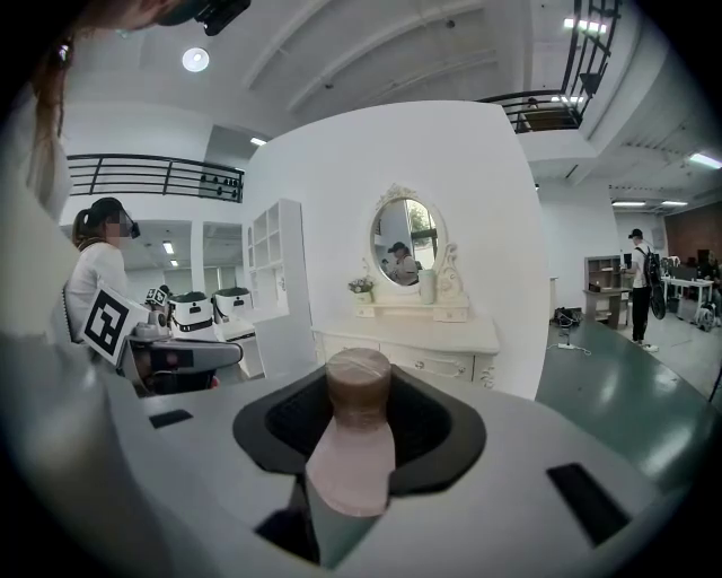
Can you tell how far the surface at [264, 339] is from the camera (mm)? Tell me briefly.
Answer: Seen from the camera, the surface at [264, 339] lies at a depth of 1321 millimetres.
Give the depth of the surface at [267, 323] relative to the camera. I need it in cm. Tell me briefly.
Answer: From the viewpoint of this photo, the surface at [267, 323] is 136 centimetres away.
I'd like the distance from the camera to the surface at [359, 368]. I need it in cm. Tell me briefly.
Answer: In camera coordinates, the surface at [359, 368] has a depth of 8 centimetres.
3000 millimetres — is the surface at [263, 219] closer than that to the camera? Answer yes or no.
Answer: Yes.
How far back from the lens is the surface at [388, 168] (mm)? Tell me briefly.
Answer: The surface at [388, 168] lies at roughly 1046 millimetres from the camera.
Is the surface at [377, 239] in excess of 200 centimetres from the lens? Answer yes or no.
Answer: No.
